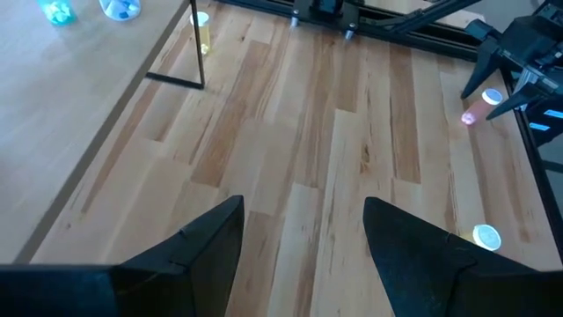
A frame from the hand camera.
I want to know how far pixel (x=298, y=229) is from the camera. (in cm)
34.4 cm
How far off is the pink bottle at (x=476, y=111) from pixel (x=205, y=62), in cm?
44.3 cm
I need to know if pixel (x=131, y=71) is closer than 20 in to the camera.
Yep
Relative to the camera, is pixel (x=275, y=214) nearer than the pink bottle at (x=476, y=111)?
Yep
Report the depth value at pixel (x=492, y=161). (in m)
0.435 m
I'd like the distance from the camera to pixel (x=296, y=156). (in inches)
15.6 in
